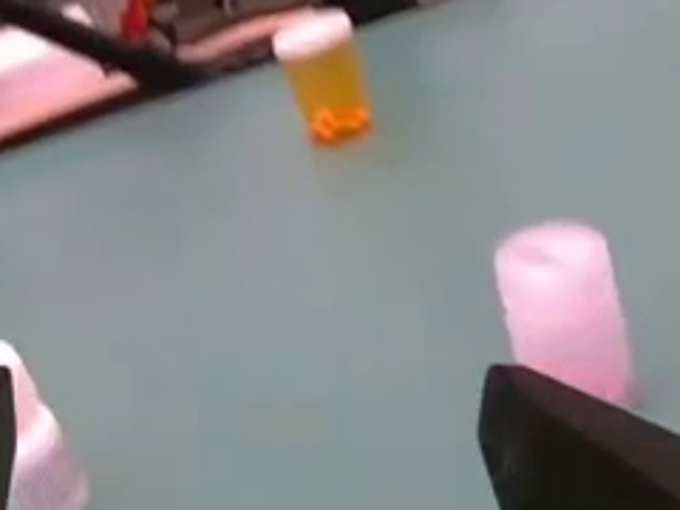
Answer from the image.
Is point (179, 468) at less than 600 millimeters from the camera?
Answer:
Yes
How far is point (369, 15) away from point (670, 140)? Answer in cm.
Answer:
29.1 centimeters
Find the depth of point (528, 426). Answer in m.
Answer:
0.101 meters
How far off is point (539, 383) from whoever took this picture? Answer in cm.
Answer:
10.4 centimeters
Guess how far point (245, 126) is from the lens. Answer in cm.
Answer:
60.7 centimeters
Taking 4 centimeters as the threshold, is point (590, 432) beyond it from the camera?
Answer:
Yes
